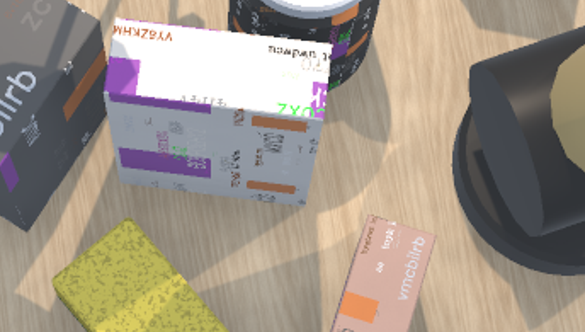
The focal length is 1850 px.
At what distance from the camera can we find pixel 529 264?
1.058 m

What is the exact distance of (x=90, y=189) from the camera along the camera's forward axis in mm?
1072

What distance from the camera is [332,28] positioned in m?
0.973

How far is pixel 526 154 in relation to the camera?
0.940 metres

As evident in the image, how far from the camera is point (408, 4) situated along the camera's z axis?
3.641 feet

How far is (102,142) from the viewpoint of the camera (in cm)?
108.0
